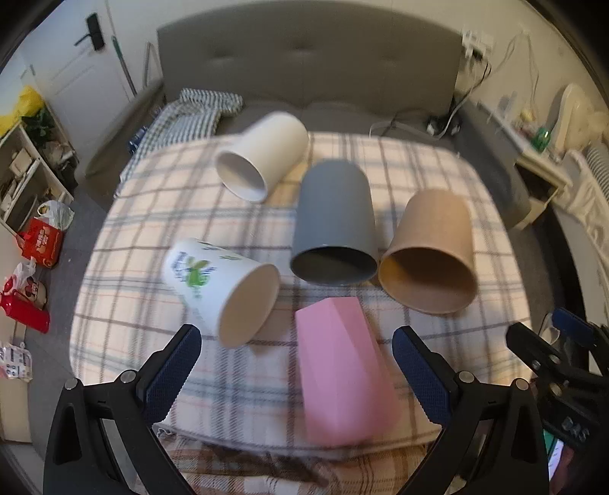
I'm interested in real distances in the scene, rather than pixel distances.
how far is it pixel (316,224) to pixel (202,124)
About 67.0 centimeters.
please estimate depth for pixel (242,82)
About 67.1 centimeters.
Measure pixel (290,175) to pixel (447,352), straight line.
About 26.8 centimeters.
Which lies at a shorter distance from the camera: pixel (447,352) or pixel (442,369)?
Pixel (442,369).
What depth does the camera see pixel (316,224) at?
About 16.8 centimeters.
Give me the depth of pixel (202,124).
About 60.6 centimeters.
